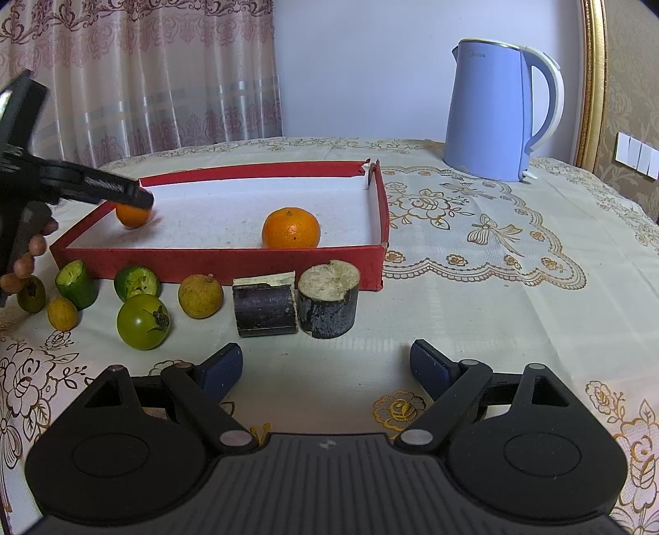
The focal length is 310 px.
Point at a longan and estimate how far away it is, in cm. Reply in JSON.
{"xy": [201, 296], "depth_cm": 17.6}
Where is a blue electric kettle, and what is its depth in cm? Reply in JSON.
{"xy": [501, 111], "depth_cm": 36.2}
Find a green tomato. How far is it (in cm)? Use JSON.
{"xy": [143, 316], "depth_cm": 15.1}
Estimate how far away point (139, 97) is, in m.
0.799
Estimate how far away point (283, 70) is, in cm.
114.3
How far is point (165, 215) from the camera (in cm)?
31.7
